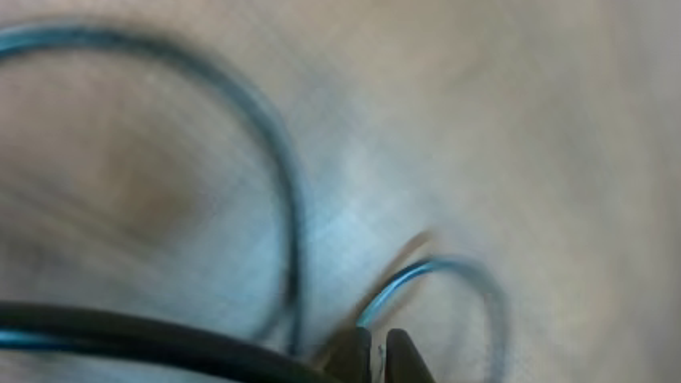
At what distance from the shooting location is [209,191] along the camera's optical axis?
4.01 inches

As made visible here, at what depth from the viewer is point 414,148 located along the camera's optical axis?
129 millimetres

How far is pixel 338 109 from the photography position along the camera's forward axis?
112 mm

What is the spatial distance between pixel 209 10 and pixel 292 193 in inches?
1.60

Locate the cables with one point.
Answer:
[289, 188]

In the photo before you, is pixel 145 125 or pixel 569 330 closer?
pixel 145 125

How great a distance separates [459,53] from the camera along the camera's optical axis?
0.13 meters

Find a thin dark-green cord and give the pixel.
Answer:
(428, 270)

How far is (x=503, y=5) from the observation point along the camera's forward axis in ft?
0.43

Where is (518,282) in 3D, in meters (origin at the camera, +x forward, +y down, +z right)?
(0.181, 0.032, 0.063)

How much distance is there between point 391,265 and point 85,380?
0.07 m

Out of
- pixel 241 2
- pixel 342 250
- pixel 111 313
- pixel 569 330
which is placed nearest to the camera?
pixel 111 313

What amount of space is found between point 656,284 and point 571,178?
0.14 meters

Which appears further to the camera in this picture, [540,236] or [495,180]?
[540,236]

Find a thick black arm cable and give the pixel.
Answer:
[109,335]

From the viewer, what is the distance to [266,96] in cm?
10.2

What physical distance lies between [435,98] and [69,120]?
3.14 inches

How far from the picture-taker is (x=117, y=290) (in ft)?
0.32

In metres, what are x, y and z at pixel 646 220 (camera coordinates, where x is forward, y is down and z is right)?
(0.231, 0.014, 0.143)

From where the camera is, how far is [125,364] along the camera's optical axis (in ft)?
0.34
